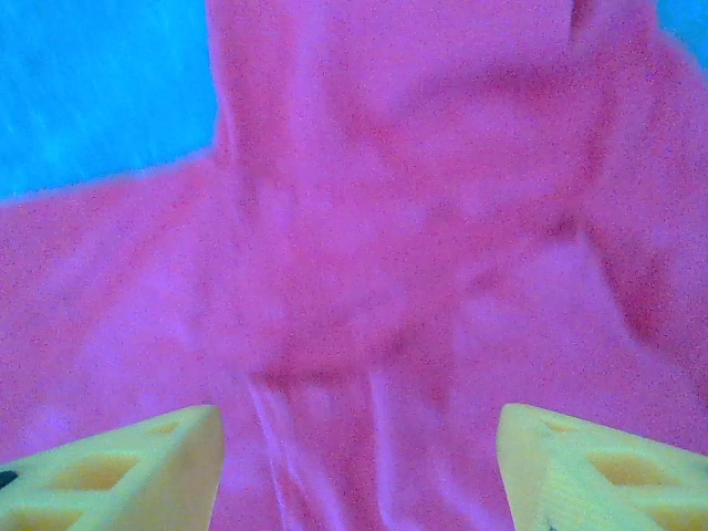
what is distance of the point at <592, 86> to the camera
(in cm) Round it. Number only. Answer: 19
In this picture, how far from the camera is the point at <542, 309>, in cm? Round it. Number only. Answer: 19
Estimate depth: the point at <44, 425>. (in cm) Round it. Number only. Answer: 26
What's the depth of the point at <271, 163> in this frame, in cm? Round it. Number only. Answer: 22
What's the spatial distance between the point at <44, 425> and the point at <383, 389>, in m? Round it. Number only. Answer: 0.21
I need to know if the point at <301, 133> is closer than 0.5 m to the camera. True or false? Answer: true
